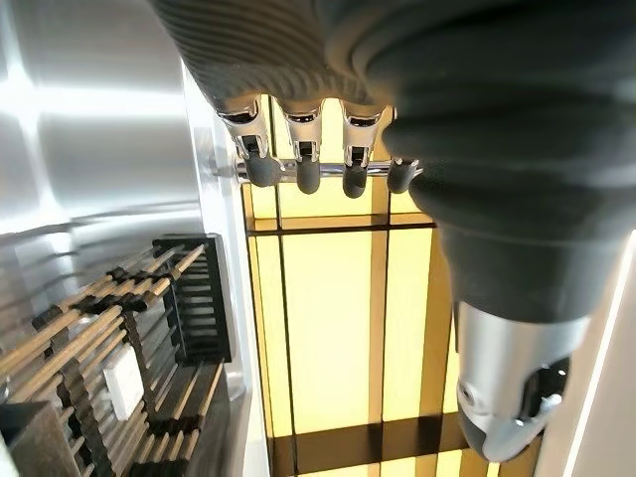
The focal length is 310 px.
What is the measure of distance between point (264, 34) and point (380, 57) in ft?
0.096

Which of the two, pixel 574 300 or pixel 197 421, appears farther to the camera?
pixel 197 421

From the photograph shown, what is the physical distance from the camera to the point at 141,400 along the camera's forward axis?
1.089 ft

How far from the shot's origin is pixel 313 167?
17.9 cm

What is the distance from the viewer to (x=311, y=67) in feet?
0.258

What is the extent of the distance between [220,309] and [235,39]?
1.394ft

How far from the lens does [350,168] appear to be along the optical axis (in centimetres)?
17.2

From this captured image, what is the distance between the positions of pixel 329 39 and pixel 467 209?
1.67 inches

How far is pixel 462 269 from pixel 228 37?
72mm

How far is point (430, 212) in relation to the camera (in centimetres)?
6.3

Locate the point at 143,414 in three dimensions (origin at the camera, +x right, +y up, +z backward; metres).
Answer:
(-0.192, -0.168, -0.331)

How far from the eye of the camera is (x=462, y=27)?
1.76 inches

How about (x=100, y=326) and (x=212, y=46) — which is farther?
(x=100, y=326)

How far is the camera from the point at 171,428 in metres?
0.346

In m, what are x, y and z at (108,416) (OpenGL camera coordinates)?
(-0.189, -0.141, -0.273)

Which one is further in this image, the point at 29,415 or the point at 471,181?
the point at 29,415

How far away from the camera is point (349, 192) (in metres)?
0.182

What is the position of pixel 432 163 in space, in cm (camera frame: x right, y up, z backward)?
(2.1, 1.8, -5.9)

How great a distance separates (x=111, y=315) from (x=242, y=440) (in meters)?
0.314

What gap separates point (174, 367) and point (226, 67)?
43.2cm

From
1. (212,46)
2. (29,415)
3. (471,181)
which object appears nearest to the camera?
(471,181)

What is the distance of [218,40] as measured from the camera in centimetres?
7.2

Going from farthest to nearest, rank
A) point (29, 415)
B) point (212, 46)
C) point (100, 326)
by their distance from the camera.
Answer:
point (100, 326) → point (29, 415) → point (212, 46)
